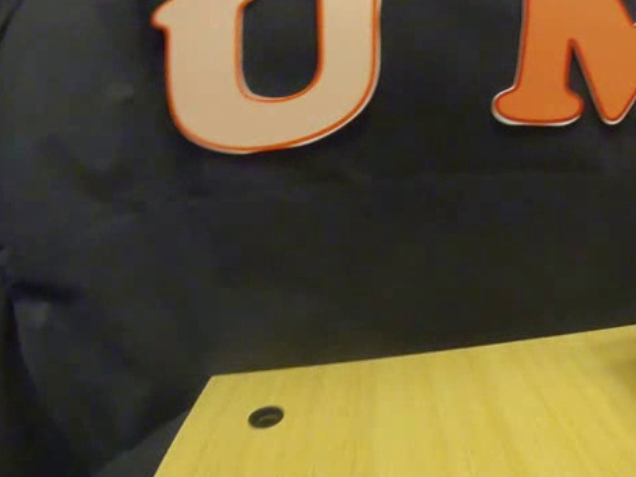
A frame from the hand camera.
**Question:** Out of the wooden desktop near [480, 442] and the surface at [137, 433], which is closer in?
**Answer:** The wooden desktop near [480, 442].

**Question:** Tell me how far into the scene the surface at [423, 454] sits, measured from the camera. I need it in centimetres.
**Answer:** About 42.3cm.

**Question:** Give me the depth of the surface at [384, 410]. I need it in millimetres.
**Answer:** About 527mm.

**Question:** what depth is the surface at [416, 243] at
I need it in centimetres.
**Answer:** About 58.7cm.

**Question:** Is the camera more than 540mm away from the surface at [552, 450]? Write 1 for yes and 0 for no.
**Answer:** 0

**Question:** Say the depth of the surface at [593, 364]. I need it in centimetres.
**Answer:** About 51.6cm.

